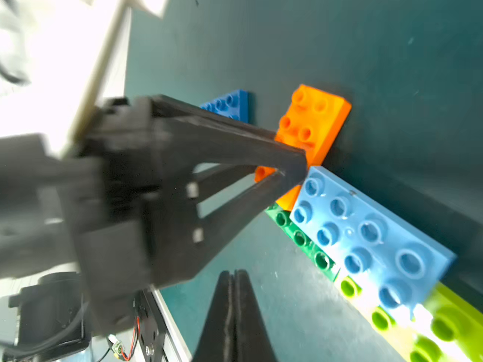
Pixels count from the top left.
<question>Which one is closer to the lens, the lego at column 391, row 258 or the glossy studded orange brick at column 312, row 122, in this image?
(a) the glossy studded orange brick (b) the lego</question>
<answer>b</answer>
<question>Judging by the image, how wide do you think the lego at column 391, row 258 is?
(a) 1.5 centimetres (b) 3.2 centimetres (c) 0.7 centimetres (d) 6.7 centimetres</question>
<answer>b</answer>
